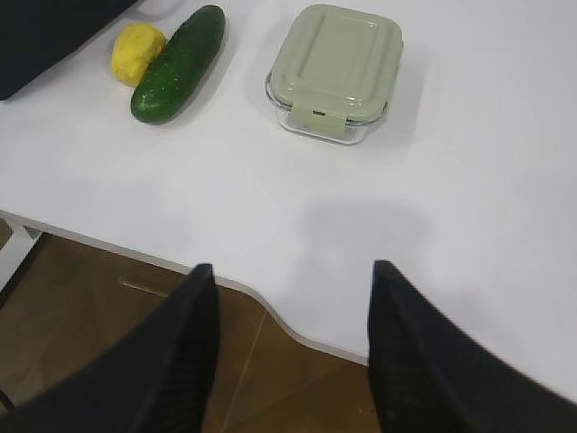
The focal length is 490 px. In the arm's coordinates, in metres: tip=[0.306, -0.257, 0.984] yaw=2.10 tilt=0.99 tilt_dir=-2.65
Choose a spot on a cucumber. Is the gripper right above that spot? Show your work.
Cucumber: pixel (178, 63)
Spot straight below the gripper: (268, 429)
Gap right in the picture ≈ -0.086 m
Gap up in the picture ≈ 0.301 m
Picture right, in the arm's axes = (cos(yaw), sin(yaw)) = (cos(2.10), sin(2.10)) = (-0.505, 0.863)
Picture up, in the arm's axes = (-sin(yaw), cos(yaw)) = (-0.863, -0.505)
Move = gap right × picture right + gap up × picture up = -0.086 × (-0.505, 0.863) + 0.301 × (-0.863, -0.505) = (-0.216, -0.226) m
Goal = tip + move = (0.306, -0.257) + (-0.216, -0.226) = (0.090, -0.483) m
Length of the move = √((-0.216)² + (-0.226)²) = 0.313 m
Lined up (within 0.02 m)? 0.313 ≥ 0.02, so no
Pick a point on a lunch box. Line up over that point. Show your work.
Lunch box: pixel (337, 70)
Spot straight below the gripper: (268, 429)
Gap right in the picture ≈ 0.057 m
Gap up in the picture ≈ 0.280 m
Picture right, in the arm's axes = (cos(yaw), sin(yaw)) = (cos(2.10), sin(2.10)) = (-0.505, 0.863)
Picture up, in the arm's axes = (-sin(yaw), cos(yaw)) = (-0.863, -0.505)
Move = gap right × picture right + gap up × picture up = 0.057 × (-0.505, 0.863) + 0.280 × (-0.863, -0.505) = (-0.270, -0.092) m
Goal = tip + move = (0.306, -0.257) + (-0.270, -0.092) = (0.036, -0.349) m
Length of the move = √((-0.270)² + (-0.092)²) = 0.285 m
Lined up before the move (within 0.02 m)? 0.285 ≥ 0.02, so no
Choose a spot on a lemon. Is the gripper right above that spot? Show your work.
Lemon: pixel (137, 53)
Spot straight below the gripper: (268, 429)
Gap right in the picture ≈ -0.124 m
Gap up in the picture ≈ 0.312 m
Picture right, in the arm's axes = (cos(yaw), sin(yaw)) = (cos(2.10), sin(2.10)) = (-0.505, 0.863)
Picture up, in the arm's axes = (-sin(yaw), cos(yaw)) = (-0.863, -0.505)
Move = gap right × picture right + gap up × picture up = -0.124 × (-0.505, 0.863) + 0.312 × (-0.863, -0.505) = (-0.207, -0.265) m
Goal = tip + move = (0.306, -0.257) + (-0.207, -0.265) = (0.099, -0.522) m
Length of the move = √((-0.207)² + (-0.265)²) = 0.336 m
Lined up (within 0.02 m)? 0.336 ≥ 0.02, so no
